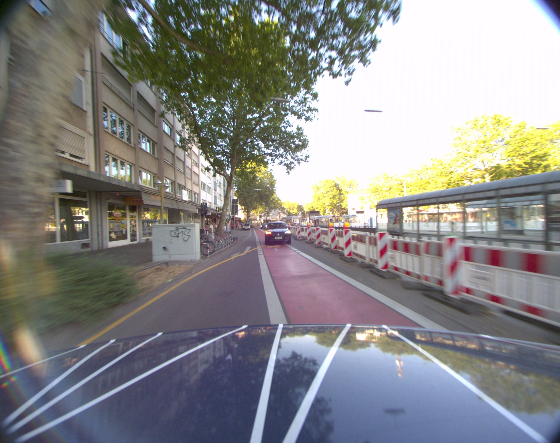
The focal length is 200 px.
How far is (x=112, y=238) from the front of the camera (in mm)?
12114

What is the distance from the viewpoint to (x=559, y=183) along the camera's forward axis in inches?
262

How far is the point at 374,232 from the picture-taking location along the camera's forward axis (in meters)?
16.4

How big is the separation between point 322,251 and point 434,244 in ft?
21.8

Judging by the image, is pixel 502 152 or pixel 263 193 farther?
pixel 263 193

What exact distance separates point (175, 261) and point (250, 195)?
141 ft

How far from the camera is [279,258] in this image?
355 inches

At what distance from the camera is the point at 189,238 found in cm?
799

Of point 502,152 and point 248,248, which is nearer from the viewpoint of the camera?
point 248,248

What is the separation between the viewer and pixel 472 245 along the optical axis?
10.7 m

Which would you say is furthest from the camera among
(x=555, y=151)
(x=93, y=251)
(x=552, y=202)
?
(x=555, y=151)

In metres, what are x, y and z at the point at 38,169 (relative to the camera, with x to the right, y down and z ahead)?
(-3.40, -0.73, 2.86)

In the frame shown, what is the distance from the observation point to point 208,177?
3564cm

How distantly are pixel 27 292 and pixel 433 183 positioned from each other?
63214 millimetres

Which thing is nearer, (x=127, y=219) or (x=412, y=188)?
(x=127, y=219)

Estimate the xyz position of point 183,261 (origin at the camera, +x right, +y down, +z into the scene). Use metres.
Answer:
(-3.82, 1.57, 7.98)

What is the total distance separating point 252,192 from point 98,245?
38885 millimetres

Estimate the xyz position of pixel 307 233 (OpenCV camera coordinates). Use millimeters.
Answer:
(1925, 822, 14035)

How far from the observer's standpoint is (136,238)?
47.5 feet

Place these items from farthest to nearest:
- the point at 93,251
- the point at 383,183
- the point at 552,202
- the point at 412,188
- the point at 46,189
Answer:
the point at 383,183, the point at 412,188, the point at 93,251, the point at 552,202, the point at 46,189

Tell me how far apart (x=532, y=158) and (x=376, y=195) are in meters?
33.3

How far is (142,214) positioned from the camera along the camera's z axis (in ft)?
49.9

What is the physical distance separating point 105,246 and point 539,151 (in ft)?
152
